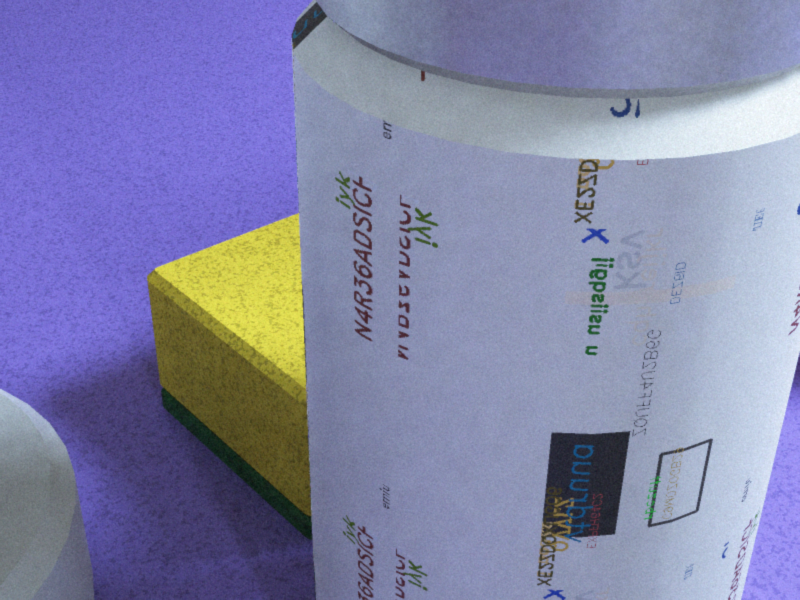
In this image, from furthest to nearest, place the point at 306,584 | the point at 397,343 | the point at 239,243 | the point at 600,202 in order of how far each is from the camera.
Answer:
the point at 239,243, the point at 306,584, the point at 397,343, the point at 600,202

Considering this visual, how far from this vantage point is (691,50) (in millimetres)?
128

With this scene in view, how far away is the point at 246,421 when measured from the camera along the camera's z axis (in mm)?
261

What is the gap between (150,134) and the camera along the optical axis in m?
0.428

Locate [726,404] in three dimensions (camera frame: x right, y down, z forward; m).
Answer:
(0.043, 0.014, 0.157)

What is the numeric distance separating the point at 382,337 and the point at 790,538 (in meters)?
0.145

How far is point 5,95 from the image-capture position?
45.6cm

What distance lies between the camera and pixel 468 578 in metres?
0.170

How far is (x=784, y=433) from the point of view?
11.48 inches

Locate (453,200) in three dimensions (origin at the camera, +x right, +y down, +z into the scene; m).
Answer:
(0.006, -0.012, 0.139)

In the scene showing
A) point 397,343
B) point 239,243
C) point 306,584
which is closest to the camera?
point 397,343

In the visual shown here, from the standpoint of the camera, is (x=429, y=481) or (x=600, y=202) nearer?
(x=600, y=202)

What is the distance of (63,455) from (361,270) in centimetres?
10.6

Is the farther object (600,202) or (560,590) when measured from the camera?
(560,590)

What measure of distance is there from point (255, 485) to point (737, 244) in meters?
0.155

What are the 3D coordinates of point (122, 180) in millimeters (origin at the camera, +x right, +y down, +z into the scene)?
(-92, -40, 399)

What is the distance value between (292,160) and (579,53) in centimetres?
29.0

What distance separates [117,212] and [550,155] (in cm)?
27.0

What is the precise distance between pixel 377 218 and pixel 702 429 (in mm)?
51

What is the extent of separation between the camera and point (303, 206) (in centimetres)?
16.6

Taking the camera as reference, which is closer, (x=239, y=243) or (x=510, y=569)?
(x=510, y=569)

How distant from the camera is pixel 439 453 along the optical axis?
0.525 ft

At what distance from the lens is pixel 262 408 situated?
0.829 feet
